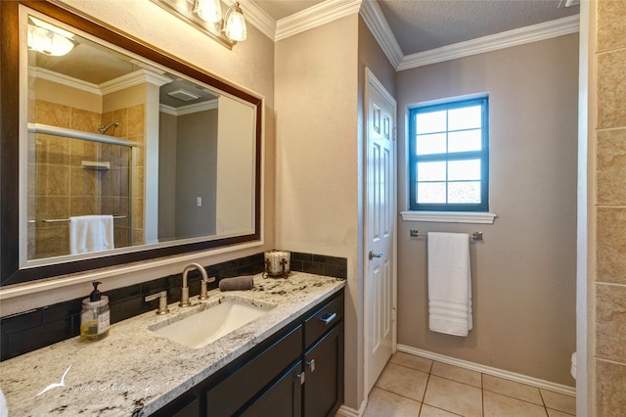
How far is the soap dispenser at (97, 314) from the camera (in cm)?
92.6
